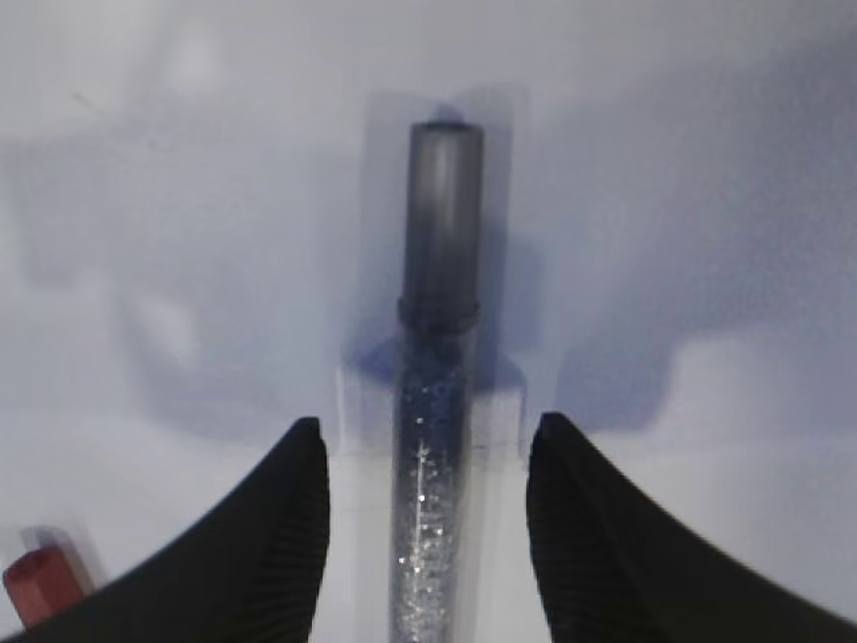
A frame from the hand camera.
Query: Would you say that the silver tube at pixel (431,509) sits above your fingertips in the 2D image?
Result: no
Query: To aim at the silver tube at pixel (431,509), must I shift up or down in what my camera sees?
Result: down
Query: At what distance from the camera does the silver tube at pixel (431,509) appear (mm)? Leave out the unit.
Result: 122
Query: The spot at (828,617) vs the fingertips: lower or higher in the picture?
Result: lower
